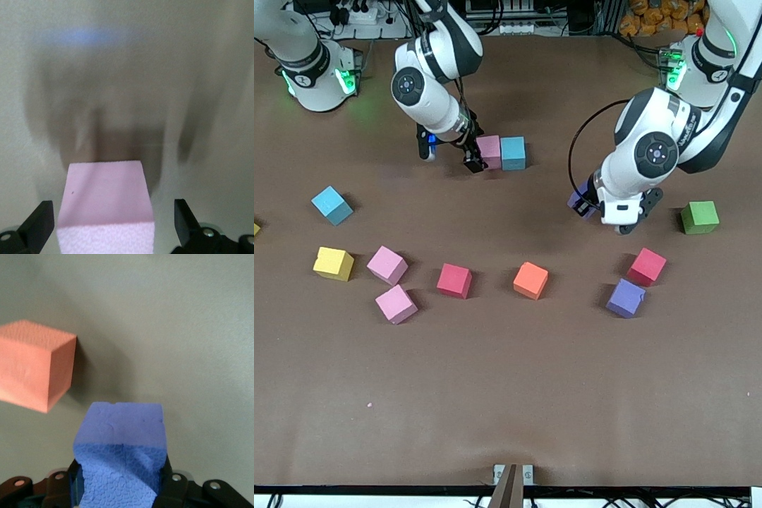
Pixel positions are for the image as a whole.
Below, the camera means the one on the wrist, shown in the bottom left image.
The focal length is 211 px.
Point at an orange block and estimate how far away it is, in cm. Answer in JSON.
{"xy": [26, 365], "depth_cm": 17.7}
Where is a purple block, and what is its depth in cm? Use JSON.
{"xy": [119, 459], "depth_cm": 12.3}
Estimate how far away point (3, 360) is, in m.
0.177
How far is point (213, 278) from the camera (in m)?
0.184
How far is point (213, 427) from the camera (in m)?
0.250
